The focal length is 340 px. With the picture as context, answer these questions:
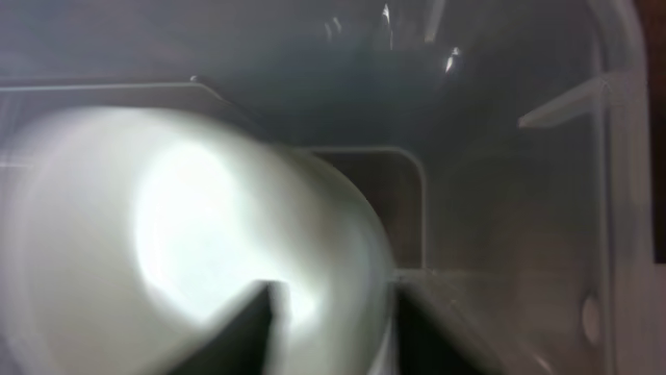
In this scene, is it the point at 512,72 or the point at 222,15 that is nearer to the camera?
the point at 512,72

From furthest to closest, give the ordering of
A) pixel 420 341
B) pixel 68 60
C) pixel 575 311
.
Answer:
1. pixel 68 60
2. pixel 575 311
3. pixel 420 341

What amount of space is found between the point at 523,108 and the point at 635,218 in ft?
0.261

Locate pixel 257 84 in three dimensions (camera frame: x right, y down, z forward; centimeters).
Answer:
(-4.4, -6.2, 20.6)

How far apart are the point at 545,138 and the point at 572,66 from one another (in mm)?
43

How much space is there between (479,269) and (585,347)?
0.210ft

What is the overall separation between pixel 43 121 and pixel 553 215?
32.0 centimetres

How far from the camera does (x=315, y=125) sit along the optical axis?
7.84 inches

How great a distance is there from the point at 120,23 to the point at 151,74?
4.4cm

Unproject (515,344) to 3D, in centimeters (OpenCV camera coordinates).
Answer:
(9.8, 8.3, 17.6)

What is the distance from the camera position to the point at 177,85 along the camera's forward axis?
213 millimetres

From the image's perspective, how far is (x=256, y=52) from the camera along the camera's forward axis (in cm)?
20.8

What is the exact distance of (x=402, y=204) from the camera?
18.8 cm

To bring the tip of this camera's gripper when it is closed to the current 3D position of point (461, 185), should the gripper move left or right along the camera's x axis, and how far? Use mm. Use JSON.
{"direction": "right", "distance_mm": 73}

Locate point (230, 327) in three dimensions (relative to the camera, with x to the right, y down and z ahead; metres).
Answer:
(-0.021, 0.030, 0.072)

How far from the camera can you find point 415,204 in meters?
0.187

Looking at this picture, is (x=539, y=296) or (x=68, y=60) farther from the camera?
(x=68, y=60)

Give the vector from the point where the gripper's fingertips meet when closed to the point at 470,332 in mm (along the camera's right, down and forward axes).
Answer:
(76, 44, 85)

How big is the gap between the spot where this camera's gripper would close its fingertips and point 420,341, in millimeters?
34

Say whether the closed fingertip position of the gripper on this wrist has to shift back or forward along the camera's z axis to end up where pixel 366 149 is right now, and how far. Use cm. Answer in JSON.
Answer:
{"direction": "forward", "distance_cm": 9.9}

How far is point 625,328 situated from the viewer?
0.559 feet

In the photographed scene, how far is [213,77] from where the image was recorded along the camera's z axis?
0.210 metres

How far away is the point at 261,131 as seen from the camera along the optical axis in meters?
0.203

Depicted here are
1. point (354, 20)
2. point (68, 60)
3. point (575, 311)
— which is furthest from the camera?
point (68, 60)

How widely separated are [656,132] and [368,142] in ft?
0.491

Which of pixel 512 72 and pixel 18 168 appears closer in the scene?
pixel 512 72

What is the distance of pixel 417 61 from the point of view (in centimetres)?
19.5
